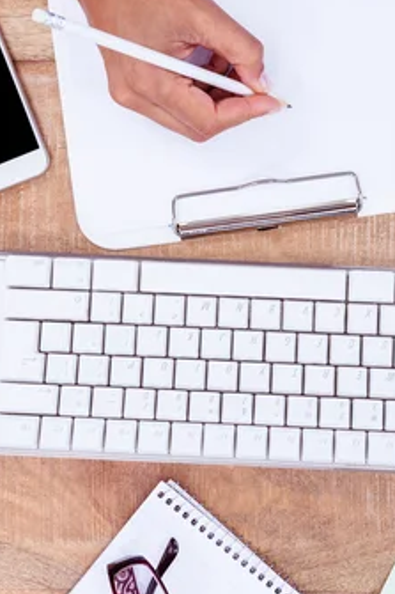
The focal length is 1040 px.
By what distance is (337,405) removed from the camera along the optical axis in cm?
82

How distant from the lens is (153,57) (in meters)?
0.76

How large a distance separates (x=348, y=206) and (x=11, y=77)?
0.96ft

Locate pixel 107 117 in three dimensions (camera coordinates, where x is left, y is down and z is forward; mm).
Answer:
(73, -145, 850)

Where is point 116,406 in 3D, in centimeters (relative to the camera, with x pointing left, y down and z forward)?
(6, 9, 82)

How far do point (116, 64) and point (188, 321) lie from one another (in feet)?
0.68

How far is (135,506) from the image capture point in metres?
0.86

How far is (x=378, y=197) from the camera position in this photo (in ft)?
2.75

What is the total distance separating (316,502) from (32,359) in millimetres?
257

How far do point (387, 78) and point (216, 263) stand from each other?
20 centimetres

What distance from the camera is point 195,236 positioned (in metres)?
0.85

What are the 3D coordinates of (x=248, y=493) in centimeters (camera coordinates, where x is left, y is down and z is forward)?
(-4, 16, 86)

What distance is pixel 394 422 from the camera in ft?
2.68

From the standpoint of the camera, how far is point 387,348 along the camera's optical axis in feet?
2.68

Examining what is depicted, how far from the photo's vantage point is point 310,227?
86 cm

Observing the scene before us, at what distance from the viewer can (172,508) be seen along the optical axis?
2.78 ft

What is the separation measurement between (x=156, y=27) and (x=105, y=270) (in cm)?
19

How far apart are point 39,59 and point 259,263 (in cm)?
25
